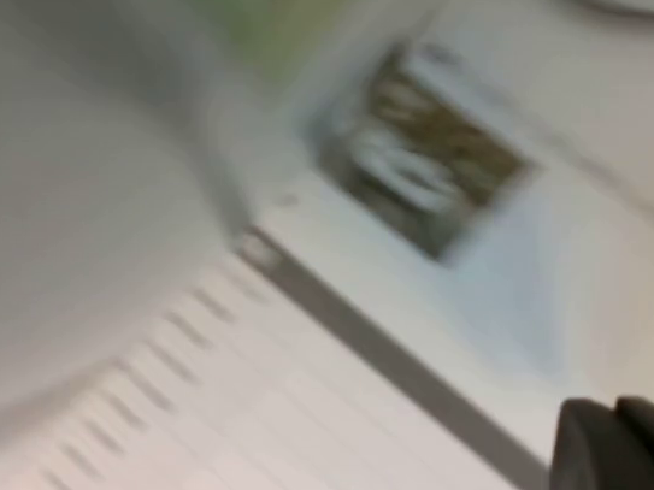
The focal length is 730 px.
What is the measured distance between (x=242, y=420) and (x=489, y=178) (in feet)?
0.27

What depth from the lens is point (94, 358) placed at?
0.19 m

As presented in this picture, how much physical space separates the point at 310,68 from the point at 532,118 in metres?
0.05

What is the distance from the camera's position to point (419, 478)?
0.542 feet

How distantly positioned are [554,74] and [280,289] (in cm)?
7.9

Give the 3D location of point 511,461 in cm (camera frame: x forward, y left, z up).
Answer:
(16.1, -4.1, -4.8)

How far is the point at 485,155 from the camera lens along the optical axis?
0.17 meters

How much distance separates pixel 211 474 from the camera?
0.585 feet

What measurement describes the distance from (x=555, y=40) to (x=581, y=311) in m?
0.06

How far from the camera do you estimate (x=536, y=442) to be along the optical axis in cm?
16.0

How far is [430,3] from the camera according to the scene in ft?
0.56

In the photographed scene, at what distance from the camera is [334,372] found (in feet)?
0.56

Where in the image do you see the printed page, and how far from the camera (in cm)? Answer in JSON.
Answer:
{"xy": [296, 412], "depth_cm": 17.4}

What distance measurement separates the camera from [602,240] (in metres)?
0.16

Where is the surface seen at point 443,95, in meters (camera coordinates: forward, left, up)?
(0.168, -0.027, 0.034)
